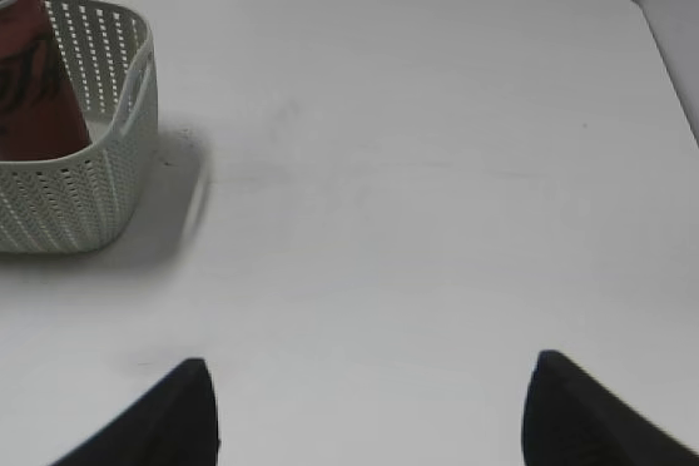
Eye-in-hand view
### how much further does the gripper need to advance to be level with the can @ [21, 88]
Approx. 236 mm.

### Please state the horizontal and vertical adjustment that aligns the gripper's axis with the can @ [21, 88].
In the end effector's frame, pointing the fingers straight at the can @ [21, 88] calls for a shift of 177 mm to the left and 30 mm up.

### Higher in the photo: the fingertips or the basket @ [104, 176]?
In the photo, the basket @ [104, 176] appears higher than the fingertips.

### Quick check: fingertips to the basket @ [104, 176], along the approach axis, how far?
About 226 mm, forward only.

